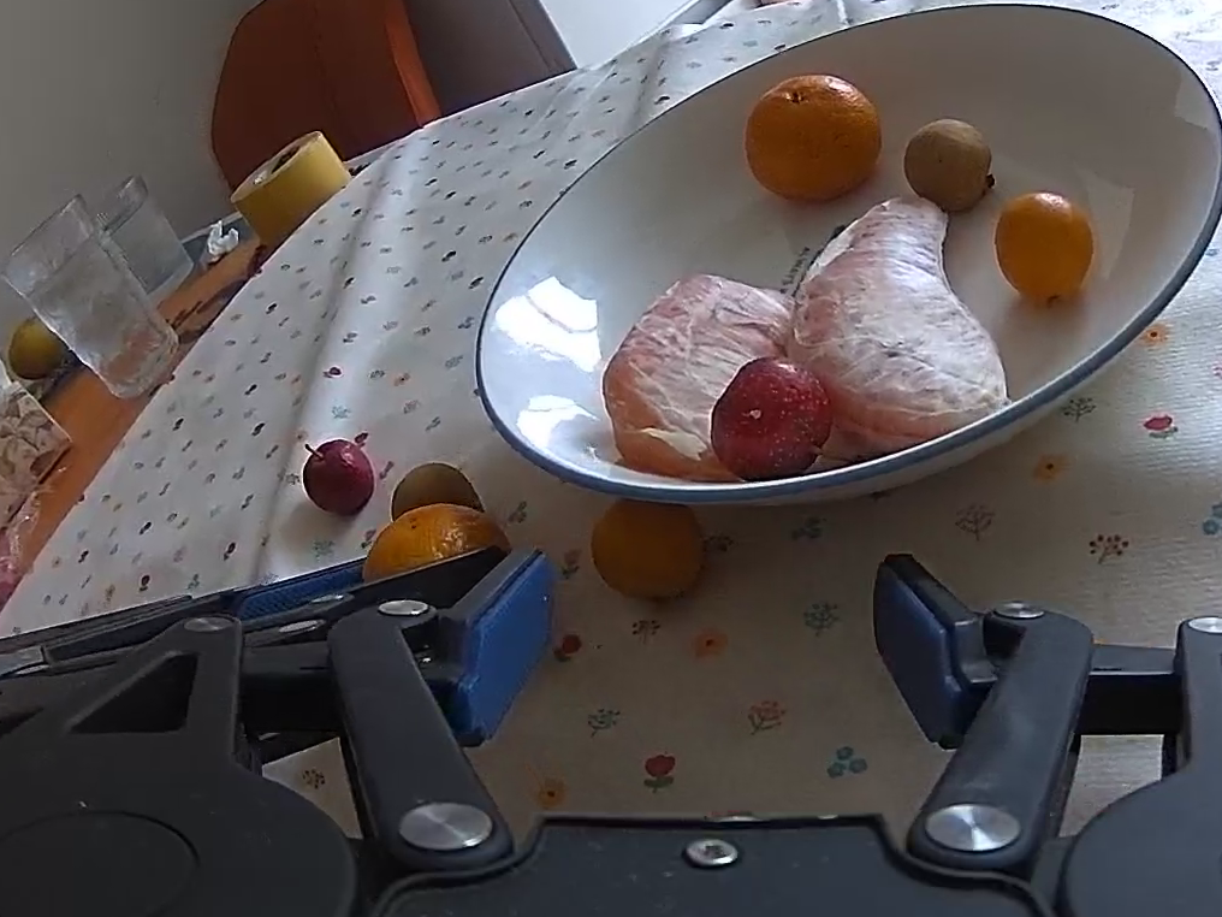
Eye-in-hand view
**Question:** To set a sponge in the same half of the image as the part of the bowl located at <1081, 104>, should the robot put it in the right or left half?
A: left
B: right
**Answer:** B

**Question:** If both were identical tools, which would look larger to this wrist camera, the red fruit located at <775, 413> or the small orange fruit located at <814, 142>?
A: the small orange fruit
B: the red fruit
**Answer:** B

**Question:** Should someone behind the camera, looking the same way, grab the small orange fruit located at <814, 142> with their right or left hand to avoid reaching across their body?
A: right
B: left
**Answer:** A

**Question:** If the red fruit located at <775, 413> is ranked as more distant from the camera than the small orange fruit located at <814, 142>, is that ranking correct or wrong?
A: wrong
B: correct
**Answer:** A

